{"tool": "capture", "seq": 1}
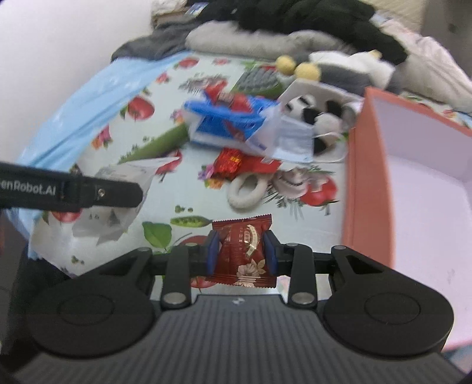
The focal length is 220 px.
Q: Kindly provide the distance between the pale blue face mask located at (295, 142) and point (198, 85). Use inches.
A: 11.9 inches.
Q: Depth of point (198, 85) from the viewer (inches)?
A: 19.7 inches.
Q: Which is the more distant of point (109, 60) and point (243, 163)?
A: Point (109, 60).
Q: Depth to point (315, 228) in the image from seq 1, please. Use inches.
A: 10.6 inches.
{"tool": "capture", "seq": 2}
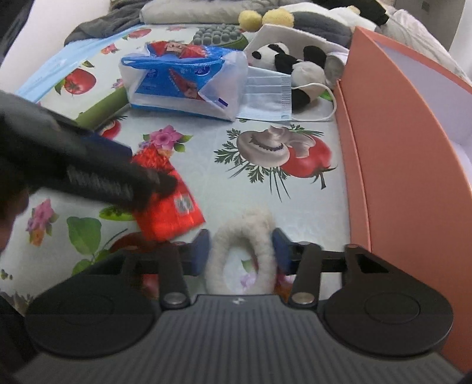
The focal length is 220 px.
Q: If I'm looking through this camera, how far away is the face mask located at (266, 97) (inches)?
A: 10.0 inches.
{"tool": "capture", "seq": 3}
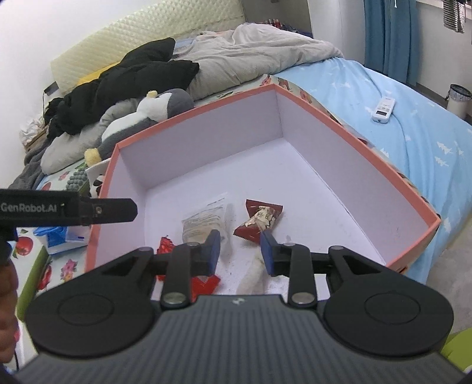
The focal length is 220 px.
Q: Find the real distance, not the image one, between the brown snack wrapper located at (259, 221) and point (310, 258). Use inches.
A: 7.4 inches.
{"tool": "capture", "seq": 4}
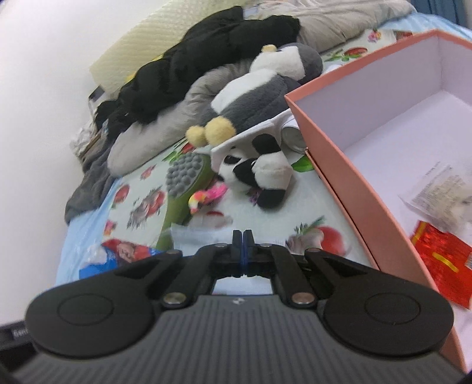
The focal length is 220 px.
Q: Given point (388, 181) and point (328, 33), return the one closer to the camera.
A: Point (388, 181).
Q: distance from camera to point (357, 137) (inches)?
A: 11.0 inches.
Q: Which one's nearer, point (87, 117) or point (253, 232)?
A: Point (253, 232).
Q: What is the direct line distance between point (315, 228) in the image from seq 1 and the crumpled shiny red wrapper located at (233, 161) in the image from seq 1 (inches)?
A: 6.0 inches.
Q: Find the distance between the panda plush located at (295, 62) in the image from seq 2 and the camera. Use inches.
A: 10.0 inches.
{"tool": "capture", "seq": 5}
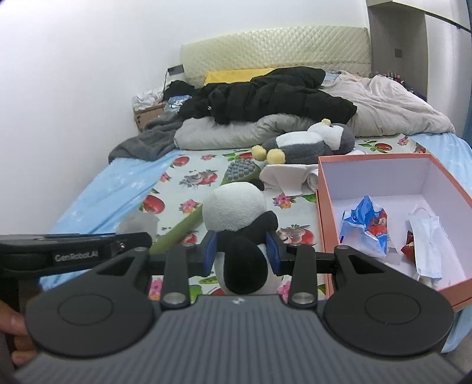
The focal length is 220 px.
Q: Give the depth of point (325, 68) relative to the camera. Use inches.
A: 67.3 inches.
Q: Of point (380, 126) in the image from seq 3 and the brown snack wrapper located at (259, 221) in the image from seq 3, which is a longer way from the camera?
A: Point (380, 126) in the image from seq 3.
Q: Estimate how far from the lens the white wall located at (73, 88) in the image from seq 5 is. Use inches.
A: 43.1 inches.
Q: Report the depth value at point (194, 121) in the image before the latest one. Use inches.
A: 21.8 inches.
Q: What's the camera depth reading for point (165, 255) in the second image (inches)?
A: 3.3 inches.
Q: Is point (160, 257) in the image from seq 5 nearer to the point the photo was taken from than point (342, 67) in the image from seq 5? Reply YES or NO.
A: YES.
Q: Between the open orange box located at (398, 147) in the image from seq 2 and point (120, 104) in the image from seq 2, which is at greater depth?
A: Point (120, 104) in the image from seq 2.
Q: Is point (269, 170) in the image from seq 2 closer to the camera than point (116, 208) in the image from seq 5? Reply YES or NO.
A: YES.
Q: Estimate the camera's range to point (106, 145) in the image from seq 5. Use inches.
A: 58.5 inches.
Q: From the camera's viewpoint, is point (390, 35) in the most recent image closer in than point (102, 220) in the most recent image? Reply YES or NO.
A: NO.
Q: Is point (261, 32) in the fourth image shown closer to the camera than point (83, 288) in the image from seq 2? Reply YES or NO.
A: NO.
